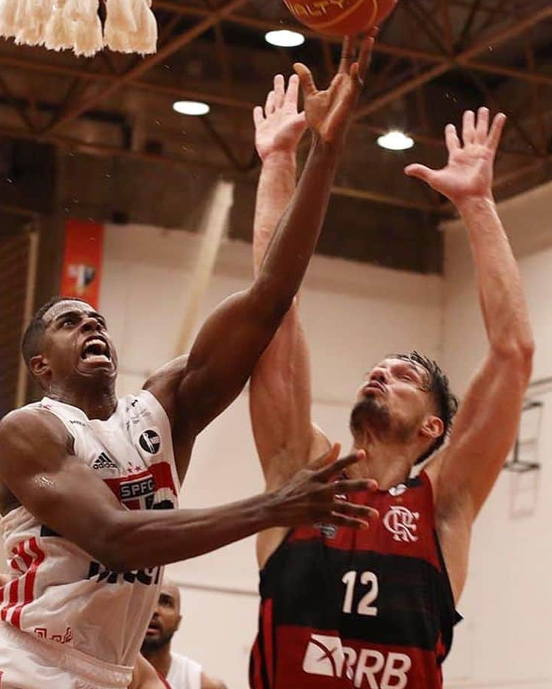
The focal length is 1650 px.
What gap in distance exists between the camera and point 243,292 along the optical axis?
4311 mm

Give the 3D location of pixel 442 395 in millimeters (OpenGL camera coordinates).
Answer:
(496, -152, -4915)

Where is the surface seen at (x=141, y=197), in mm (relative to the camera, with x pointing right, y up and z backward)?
(-1511, 1638, -18376)

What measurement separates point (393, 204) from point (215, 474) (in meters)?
4.01

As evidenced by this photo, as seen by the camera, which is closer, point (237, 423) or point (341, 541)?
point (341, 541)

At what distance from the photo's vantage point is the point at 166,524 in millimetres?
3707

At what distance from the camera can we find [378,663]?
14.2 feet

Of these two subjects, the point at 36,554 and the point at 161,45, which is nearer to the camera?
the point at 36,554

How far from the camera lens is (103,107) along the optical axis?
59.9 feet

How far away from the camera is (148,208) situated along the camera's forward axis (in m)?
18.4

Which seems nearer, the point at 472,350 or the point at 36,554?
the point at 36,554

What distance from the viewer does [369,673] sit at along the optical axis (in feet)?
14.2

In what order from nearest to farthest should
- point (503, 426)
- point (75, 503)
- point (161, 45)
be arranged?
point (75, 503), point (503, 426), point (161, 45)

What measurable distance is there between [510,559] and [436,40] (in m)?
5.64

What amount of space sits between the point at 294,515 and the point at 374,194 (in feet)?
51.1

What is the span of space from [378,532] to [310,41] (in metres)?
14.0

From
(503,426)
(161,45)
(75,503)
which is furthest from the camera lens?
(161,45)

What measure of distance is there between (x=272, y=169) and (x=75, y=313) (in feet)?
2.50

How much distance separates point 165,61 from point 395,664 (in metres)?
13.9

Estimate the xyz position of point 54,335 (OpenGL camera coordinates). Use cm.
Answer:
(-59, 3, -438)

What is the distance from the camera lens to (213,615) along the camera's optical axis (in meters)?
17.8

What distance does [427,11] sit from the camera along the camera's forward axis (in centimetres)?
1682

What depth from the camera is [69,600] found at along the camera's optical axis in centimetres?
399
